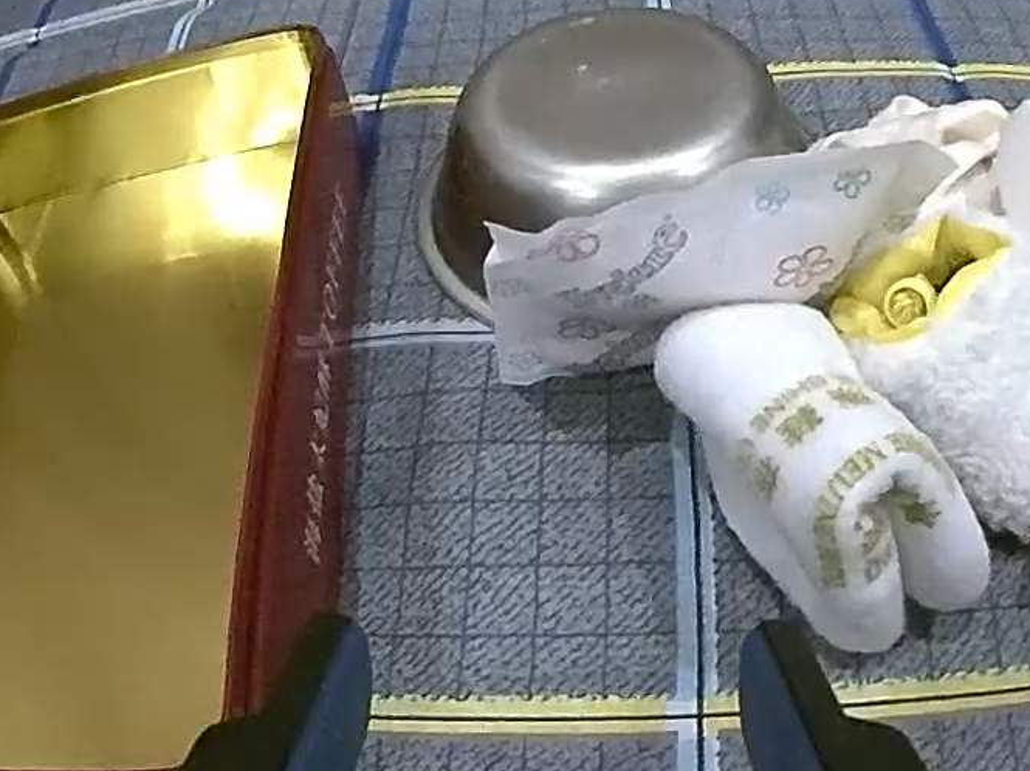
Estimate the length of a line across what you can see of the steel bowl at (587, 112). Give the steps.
Actual size ≈ 11.3 cm
Edge pixels: (418, 220), (743, 46)
Apparent size = √((743 − 418)² + (220 − 46)²) = 369 px
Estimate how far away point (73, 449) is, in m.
0.257
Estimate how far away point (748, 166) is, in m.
0.181
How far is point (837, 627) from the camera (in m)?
0.179
